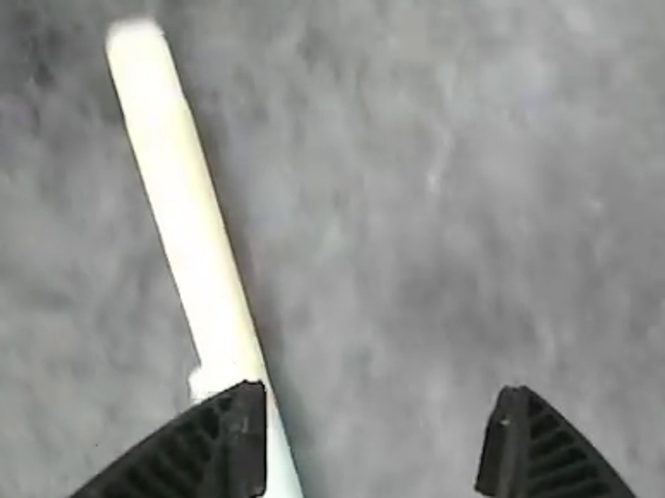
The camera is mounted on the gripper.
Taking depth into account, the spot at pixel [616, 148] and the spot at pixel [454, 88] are 3.7 cm apart.
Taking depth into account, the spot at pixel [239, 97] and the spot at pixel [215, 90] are 0.5 cm apart.
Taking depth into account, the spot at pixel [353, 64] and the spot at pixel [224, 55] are 2.6 cm apart.
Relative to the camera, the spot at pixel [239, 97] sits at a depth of 15.6 cm.
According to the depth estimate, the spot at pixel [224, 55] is 15.4 cm from the camera.
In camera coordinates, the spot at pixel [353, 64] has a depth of 15.7 cm.
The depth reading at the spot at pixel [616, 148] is 16.7 cm.
